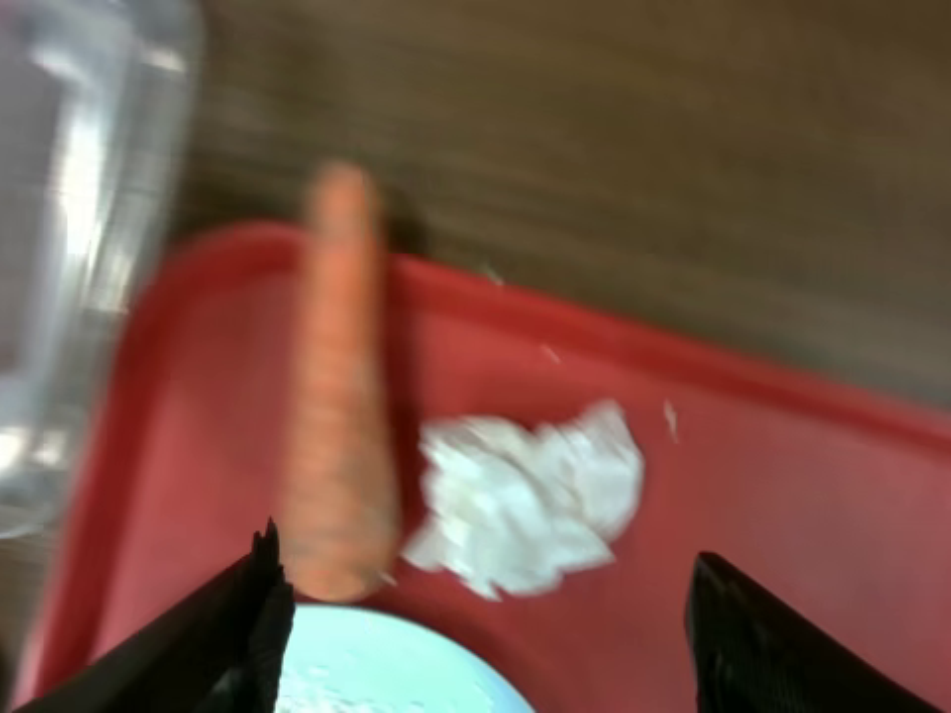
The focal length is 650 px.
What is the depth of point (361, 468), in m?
0.193
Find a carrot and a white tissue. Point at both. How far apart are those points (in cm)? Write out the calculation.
Carrot: at (339, 498), depth ≈ 19.0 cm
White tissue: at (533, 494), depth ≈ 20.1 cm
Offset in the image plane ≈ 5.8 cm
Depth offset = 20.1 − 19.0 = 1.1 cm
Distance = √(offset in the image plane² + depth offset²) = √(5.8² + 1.1²) = 5.9 cm
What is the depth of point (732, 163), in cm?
23.6
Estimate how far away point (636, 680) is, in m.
0.240
